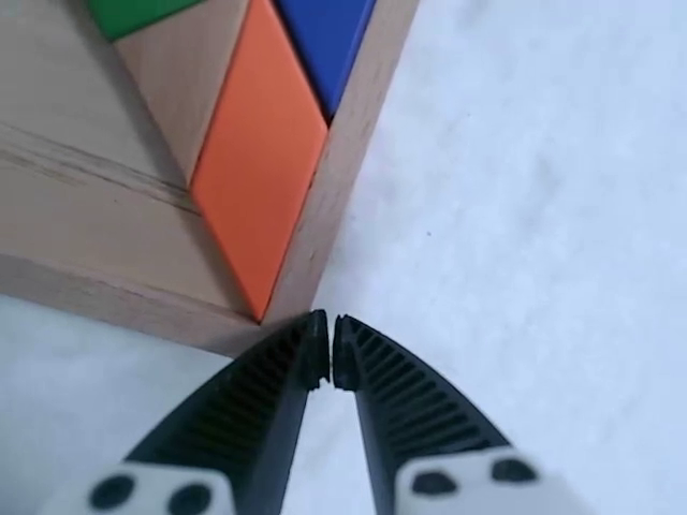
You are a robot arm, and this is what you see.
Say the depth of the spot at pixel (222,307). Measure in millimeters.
In camera coordinates, the spot at pixel (222,307) has a depth of 120mm.

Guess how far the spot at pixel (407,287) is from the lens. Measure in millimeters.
From the viewpoint of this photo, the spot at pixel (407,287) is 128mm away.

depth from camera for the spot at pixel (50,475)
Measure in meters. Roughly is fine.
The estimated depth of the spot at pixel (50,475) from the camera is 0.13m.

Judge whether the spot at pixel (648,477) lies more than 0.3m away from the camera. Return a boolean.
False

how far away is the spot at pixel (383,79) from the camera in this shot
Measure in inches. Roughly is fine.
The estimated depth of the spot at pixel (383,79) from the camera is 4in.

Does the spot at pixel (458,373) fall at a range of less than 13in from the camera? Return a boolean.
True

